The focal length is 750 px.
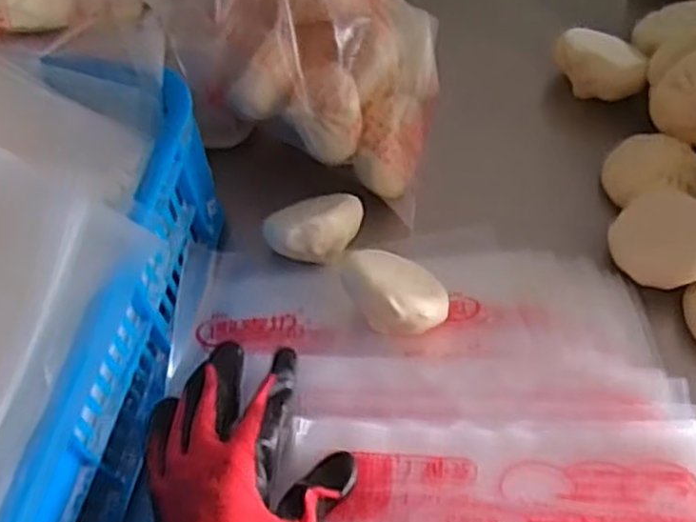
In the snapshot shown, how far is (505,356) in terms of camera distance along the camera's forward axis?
0.51 m

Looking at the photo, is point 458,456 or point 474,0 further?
point 474,0

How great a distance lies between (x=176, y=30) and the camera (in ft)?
1.80

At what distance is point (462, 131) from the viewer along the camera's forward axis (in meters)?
2.11

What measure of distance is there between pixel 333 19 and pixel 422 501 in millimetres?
333

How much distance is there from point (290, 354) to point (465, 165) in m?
1.73

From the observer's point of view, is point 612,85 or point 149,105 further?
point 612,85

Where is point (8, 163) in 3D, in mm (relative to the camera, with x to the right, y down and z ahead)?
(-216, -62, 471)

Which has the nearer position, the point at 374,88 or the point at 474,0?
the point at 374,88

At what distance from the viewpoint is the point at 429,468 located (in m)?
0.46

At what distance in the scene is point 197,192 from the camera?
1.809 ft

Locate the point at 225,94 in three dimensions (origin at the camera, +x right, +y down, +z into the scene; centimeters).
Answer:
(-9.7, -13.1, 58.3)

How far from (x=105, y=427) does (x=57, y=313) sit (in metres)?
0.09

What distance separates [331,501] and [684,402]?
230 mm

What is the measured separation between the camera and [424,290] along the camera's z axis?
0.52 meters

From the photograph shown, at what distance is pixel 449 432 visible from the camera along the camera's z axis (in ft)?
1.55

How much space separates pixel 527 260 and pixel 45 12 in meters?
0.40

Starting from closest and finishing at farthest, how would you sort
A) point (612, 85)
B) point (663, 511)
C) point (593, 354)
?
point (663, 511) → point (593, 354) → point (612, 85)

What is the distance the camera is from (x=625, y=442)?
45.7 centimetres

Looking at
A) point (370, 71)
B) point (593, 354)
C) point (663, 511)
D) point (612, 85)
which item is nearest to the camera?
point (663, 511)

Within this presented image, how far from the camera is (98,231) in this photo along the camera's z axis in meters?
0.43

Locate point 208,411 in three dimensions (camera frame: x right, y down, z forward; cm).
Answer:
(-8.2, 8.8, 44.5)

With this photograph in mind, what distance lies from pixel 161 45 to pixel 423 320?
265 mm
